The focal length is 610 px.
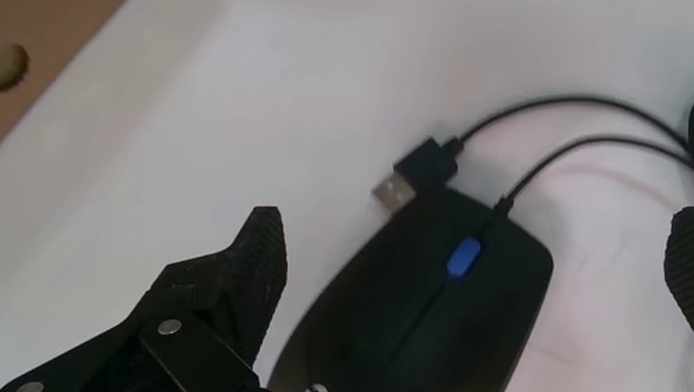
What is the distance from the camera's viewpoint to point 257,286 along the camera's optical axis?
0.132m

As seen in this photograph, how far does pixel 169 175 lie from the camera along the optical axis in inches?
9.55

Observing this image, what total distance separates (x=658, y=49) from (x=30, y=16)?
0.232 metres

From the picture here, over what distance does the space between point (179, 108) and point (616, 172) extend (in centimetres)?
16.9

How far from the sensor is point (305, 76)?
0.243 metres

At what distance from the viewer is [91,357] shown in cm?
10.1

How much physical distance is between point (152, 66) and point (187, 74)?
1.6 cm

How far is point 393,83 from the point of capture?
235mm

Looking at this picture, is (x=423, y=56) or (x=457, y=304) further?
(x=423, y=56)

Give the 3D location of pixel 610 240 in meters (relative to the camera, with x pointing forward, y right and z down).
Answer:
(0.205, 0.093, 0.016)

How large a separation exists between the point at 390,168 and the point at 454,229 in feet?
0.142

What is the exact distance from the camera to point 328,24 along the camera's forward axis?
9.73 inches

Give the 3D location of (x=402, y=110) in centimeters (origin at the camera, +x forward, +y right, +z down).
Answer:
(23.1, 2.2, -3.3)

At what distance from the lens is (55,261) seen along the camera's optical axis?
240 millimetres

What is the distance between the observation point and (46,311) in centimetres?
23.6

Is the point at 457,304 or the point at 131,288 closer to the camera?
the point at 457,304

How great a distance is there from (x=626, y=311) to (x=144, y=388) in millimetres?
162

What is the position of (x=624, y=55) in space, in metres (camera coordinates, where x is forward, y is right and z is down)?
(0.221, 0.107, -0.054)

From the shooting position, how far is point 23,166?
253 mm

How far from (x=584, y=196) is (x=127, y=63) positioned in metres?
0.188

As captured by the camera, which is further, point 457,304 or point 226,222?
point 226,222
